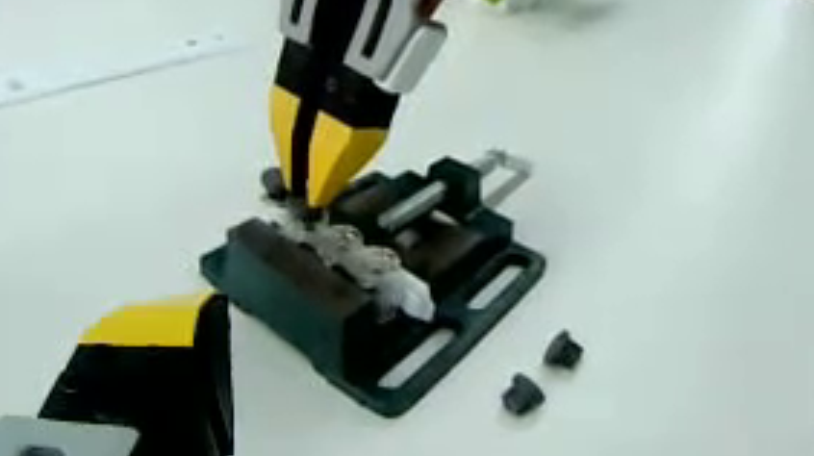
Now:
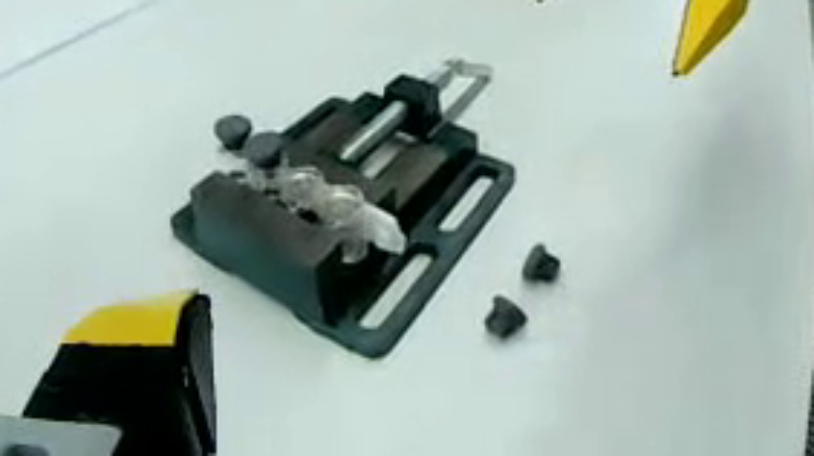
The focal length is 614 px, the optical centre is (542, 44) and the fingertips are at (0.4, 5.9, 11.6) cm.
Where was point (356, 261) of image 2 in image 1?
[383, 322]
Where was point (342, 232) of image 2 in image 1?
[371, 292]
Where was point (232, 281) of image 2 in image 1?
[256, 325]
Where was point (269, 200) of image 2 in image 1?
[304, 252]
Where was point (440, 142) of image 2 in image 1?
[476, 225]
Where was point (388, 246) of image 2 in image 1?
[415, 313]
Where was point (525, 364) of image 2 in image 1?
[538, 440]
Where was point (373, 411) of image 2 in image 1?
out of view
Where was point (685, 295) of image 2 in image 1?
[702, 391]
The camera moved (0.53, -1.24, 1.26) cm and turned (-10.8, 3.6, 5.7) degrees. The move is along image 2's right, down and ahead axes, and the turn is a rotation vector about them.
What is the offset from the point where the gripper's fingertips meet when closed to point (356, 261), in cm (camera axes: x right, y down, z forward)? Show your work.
Match in image 1: (383, 322)
Lens distortion: too large to triangulate
Estimated depth ≈ 24.6 cm
Right of the camera ≈ -8.1 cm
Down from the camera ≈ 9.4 cm
From the fingertips = (right, down, depth) - fingertips = (-8.1, 9.4, 24.6) - (0.4, 5.9, 11.6) = (-8.5, 3.5, 13.0) cm
Would closing now pinch that exact spot? no
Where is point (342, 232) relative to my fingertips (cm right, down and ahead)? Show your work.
Match in image 1: (371, 292)
Lens distortion: too large to triangulate
Estimated depth ≈ 23.9 cm
Right of the camera ≈ -8.4 cm
Down from the camera ≈ 7.9 cm
From the fingertips = (right, down, depth) - fingertips = (-8.4, 7.9, 23.9) - (0.4, 5.9, 11.6) = (-8.8, 2.0, 12.3) cm
Would closing now pinch that exact spot? no
